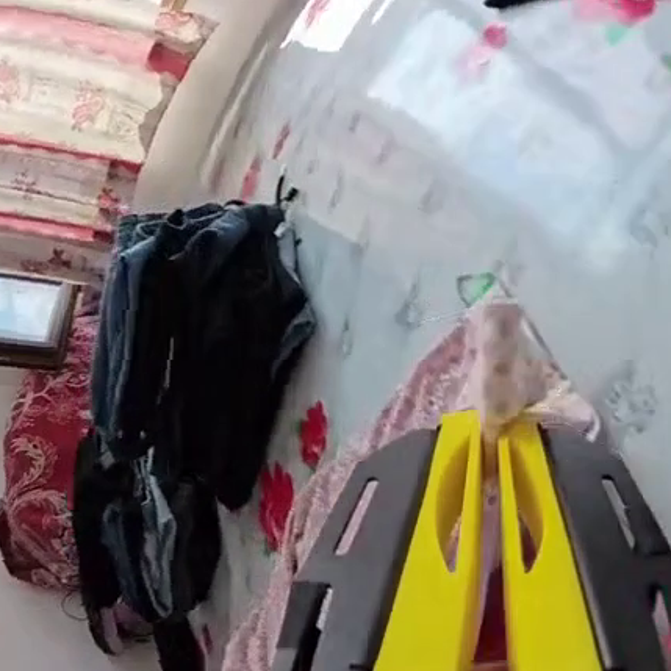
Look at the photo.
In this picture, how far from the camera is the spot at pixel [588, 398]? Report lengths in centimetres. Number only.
23.0
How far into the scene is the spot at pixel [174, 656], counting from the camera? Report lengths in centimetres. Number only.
98.7
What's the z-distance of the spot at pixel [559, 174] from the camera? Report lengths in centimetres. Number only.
28.7
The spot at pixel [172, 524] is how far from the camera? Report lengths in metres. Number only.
0.762
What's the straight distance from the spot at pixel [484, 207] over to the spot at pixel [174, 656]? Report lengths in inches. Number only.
51.1
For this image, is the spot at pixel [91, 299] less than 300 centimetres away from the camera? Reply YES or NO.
YES.
